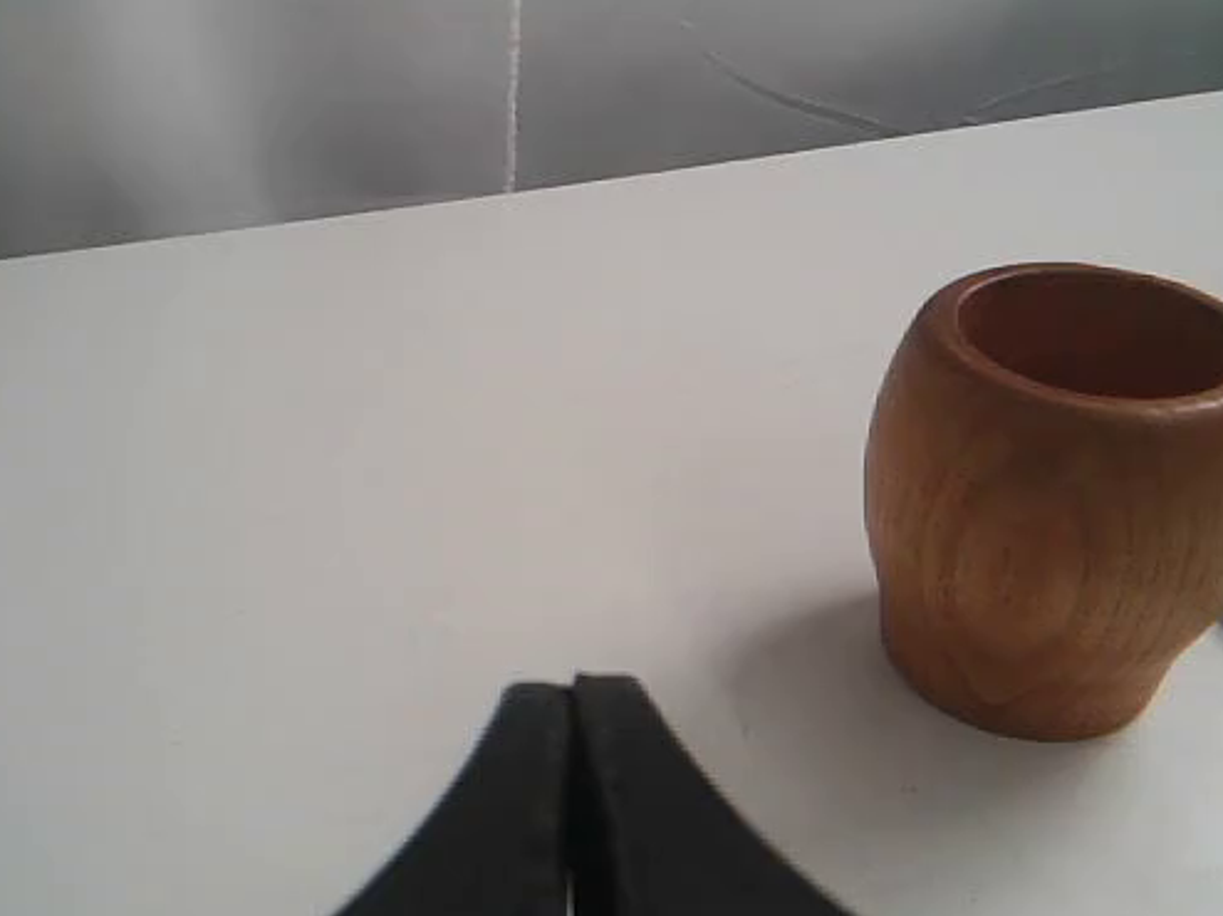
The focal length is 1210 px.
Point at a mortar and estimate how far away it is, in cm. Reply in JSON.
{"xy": [1070, 498], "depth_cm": 27.4}
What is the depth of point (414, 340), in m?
0.528
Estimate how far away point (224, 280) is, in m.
0.584
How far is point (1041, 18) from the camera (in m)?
0.754
